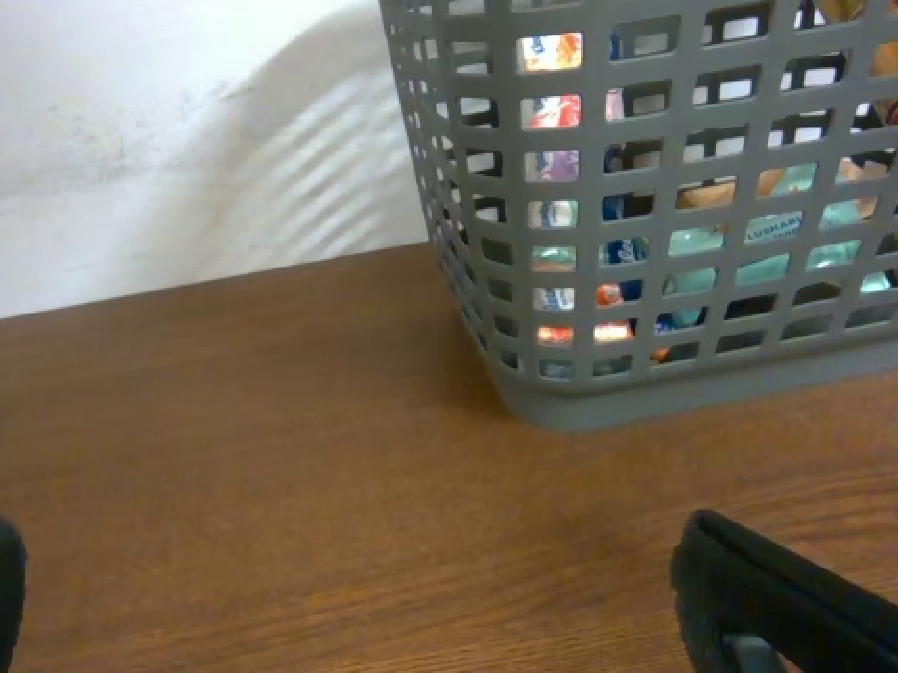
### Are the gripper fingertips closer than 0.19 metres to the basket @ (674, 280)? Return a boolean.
false

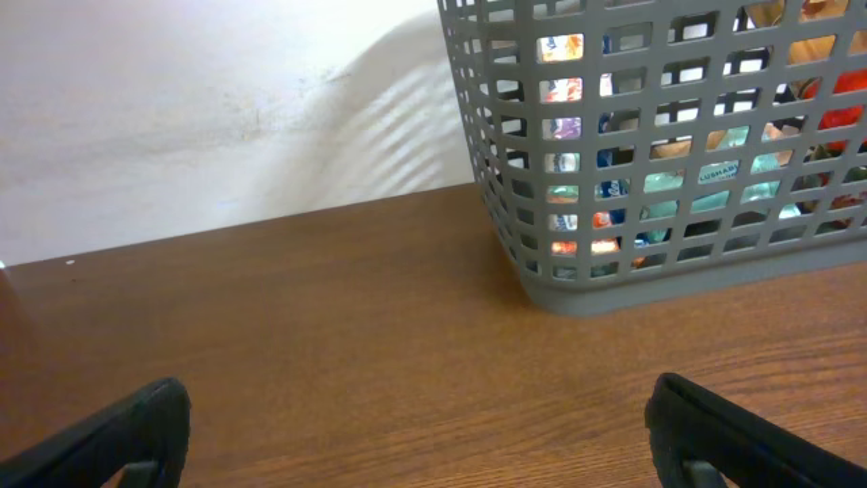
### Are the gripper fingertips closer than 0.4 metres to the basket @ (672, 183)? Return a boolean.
true

